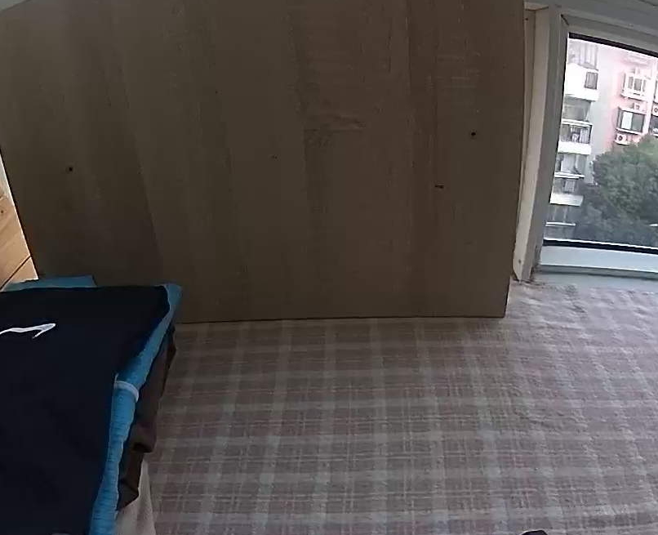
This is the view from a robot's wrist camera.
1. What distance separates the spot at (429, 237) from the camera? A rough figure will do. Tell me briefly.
Its depth is about 511 millimetres.
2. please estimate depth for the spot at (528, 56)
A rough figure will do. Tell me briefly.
Around 478 millimetres.
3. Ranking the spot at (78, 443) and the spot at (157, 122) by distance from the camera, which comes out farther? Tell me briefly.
The spot at (157, 122), by depth.
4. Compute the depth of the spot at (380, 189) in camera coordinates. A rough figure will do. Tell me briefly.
491 millimetres, roughly.
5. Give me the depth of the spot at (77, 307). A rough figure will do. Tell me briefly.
412 millimetres, roughly.
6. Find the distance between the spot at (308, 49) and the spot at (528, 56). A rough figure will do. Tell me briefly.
Just about 233 millimetres.
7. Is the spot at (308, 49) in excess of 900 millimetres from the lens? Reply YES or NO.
NO.
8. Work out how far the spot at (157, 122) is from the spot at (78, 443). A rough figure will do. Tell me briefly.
My estimate is 314 millimetres.
